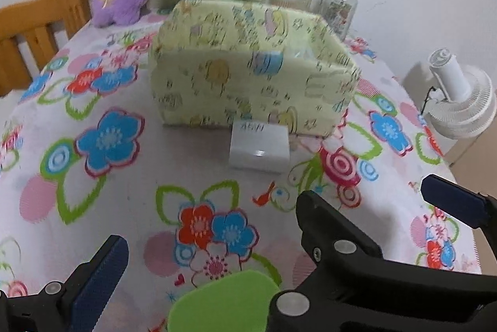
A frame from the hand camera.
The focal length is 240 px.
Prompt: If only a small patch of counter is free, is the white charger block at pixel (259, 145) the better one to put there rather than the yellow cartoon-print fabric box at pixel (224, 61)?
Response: Yes.

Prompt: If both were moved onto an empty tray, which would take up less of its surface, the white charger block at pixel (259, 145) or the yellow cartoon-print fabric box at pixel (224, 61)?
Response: The white charger block.

